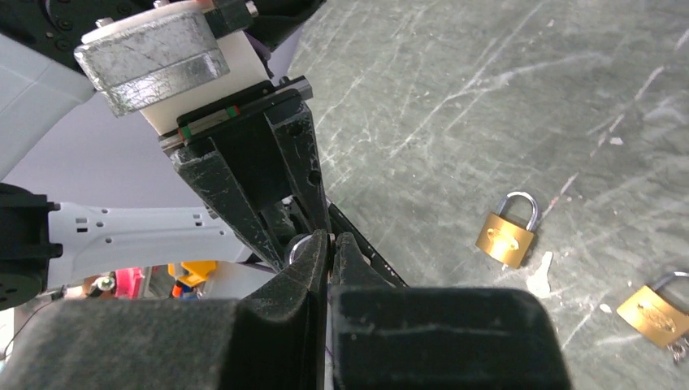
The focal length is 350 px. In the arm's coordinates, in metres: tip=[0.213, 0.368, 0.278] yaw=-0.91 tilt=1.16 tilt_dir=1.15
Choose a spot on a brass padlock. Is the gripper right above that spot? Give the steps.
Brass padlock: at (505, 239)
Going straight down, the gripper lands at: (553, 226)
Offset right in the image ≈ -0.039 m
Offset up in the image ≈ -0.013 m
Image right, in the arm's axes = (cos(yaw), sin(yaw)) = (cos(-0.91), sin(-0.91)) = (0.614, -0.790)
Image up, in the arm's axes = (-sin(yaw), cos(yaw)) = (0.790, 0.614)
Move = offset right × image right + offset up × image up = -0.039 × (0.614, -0.790) + (-0.013) × (0.790, 0.614) = (-0.034, 0.023) m
Goal = tip + move = (0.213, 0.368) + (-0.034, 0.023) = (0.179, 0.391) m
Distance to move = √((-0.034)² + 0.023²) = 0.041 m
Lined up (within 0.02 m)? 0.041 ≥ 0.02, so no
